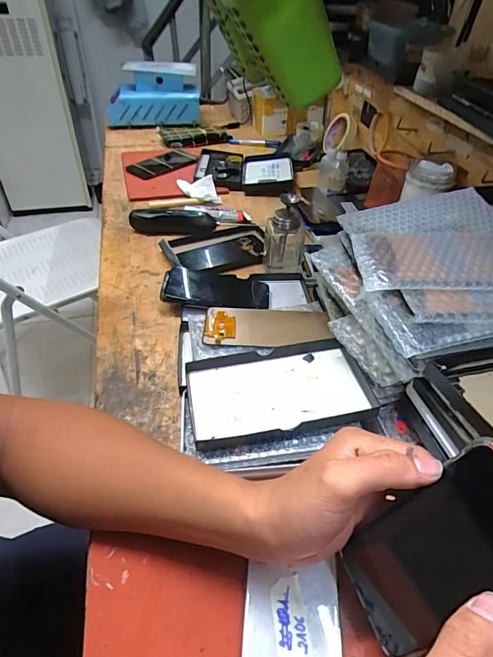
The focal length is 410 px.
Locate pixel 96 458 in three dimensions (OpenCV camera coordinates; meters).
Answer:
(-0.115, 0.099, 0.312)

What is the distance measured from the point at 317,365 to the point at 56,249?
918 millimetres

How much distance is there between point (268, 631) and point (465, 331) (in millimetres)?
279

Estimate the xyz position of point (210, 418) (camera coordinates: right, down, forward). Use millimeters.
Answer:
(-35, 89, 403)

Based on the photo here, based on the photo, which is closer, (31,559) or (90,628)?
(90,628)

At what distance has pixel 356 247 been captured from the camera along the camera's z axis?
1.335 feet

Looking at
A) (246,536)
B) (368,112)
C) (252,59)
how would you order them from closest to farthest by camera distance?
(246,536) < (252,59) < (368,112)

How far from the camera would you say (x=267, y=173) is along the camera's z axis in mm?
865

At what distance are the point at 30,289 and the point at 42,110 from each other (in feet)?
2.976

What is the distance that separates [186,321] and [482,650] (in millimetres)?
404

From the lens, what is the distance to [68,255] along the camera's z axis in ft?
3.550

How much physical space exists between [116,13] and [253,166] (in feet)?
4.092

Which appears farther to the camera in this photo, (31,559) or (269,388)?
(31,559)

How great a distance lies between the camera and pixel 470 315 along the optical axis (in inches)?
13.85

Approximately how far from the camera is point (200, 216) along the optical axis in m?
0.678

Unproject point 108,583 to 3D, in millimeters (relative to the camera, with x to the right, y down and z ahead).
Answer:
(-105, 194, 310)

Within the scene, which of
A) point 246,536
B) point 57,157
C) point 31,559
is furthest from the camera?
point 57,157

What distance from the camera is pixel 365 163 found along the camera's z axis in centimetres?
85.9

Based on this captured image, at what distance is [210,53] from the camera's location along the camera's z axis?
3.937 feet

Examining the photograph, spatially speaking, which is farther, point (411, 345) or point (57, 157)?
point (57, 157)

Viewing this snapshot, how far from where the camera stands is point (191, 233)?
2.206 ft

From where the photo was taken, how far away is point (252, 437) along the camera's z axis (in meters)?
0.374

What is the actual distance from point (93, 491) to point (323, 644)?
19.6cm
